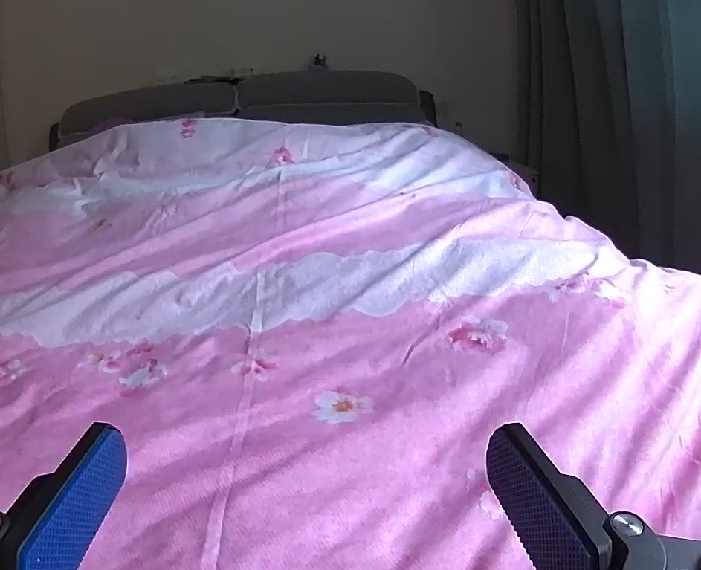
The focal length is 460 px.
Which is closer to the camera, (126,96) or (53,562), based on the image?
(53,562)

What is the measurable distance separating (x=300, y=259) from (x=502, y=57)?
2.34m

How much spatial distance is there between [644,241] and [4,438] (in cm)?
192.9

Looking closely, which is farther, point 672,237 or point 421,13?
point 421,13

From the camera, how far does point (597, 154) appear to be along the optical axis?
6.004 ft

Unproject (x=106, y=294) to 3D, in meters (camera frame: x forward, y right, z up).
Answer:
(0.586, -0.346, -0.013)

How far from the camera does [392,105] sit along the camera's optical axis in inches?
82.39

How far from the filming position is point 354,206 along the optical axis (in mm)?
780

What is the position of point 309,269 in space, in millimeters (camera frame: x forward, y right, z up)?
(635, -57, 22)

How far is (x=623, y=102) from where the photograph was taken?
154.3 centimetres

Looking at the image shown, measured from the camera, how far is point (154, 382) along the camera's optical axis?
47.0cm

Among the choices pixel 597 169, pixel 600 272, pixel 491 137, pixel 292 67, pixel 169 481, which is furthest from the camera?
pixel 491 137

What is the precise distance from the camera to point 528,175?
2283 mm

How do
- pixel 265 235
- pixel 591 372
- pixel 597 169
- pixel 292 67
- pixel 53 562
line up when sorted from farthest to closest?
pixel 292 67 → pixel 597 169 → pixel 265 235 → pixel 591 372 → pixel 53 562

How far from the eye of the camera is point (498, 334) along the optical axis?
518mm

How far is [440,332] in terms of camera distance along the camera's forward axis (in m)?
0.54

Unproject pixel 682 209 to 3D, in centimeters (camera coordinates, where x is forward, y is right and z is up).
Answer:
(129.9, 119.4, 26.7)

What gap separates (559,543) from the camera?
0.07 m

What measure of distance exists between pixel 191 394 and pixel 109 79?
223.7cm

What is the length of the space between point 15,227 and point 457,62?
232.9 cm

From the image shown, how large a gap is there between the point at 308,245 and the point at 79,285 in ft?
1.19

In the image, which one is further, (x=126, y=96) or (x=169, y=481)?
(x=126, y=96)

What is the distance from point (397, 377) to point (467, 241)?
276 millimetres
